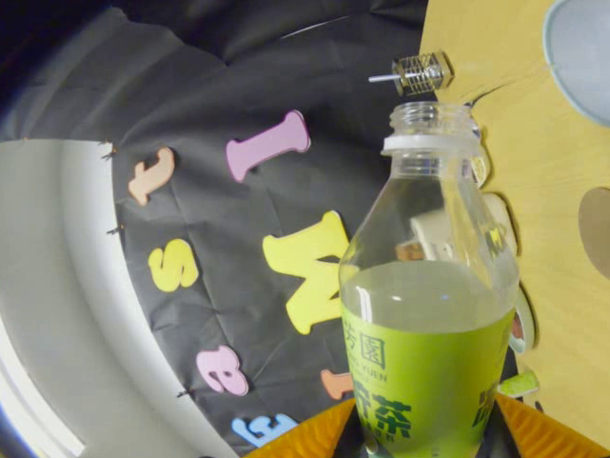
Prompt: How far is the point at 369,187 from me, looking through this camera? I need it in centimetres. No need to be exact. Return JSON.
Response: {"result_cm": 79}

Prompt: which is deeper the point at 179,310 or the point at 423,268
Return JSON.
Response: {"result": "point at 179,310"}

Prompt: I want to know how far the point at 495,327 is from the camera. I need it in centimetres. No need to be exact. Return JSON.
Response: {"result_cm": 7}

Prompt: Tell me the distance between the camera and the point at 204,258. I need it in centimetres. No need to be exact. Return JSON.
Response: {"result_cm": 102}

